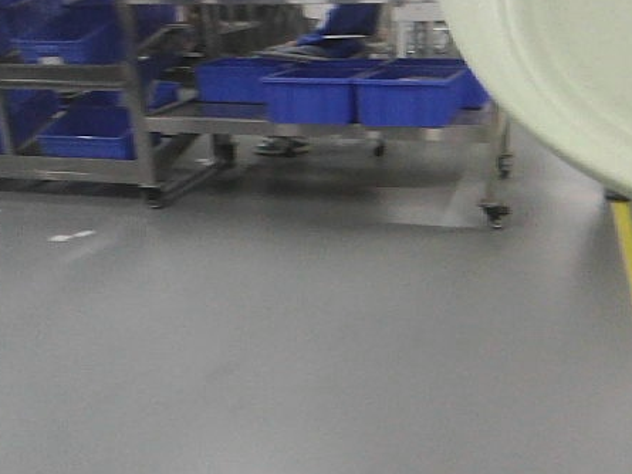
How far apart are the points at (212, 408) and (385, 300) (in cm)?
69.5
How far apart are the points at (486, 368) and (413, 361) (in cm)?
19.2
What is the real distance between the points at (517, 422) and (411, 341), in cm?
45.8
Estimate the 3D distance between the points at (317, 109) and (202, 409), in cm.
139.9
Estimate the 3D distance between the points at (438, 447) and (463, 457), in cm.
6.8
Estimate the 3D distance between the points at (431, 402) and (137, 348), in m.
0.846
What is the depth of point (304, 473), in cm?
145.2
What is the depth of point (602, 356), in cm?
183.8
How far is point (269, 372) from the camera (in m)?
1.828
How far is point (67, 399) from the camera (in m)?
1.748
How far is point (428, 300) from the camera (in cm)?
218.0
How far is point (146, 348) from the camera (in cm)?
193.2
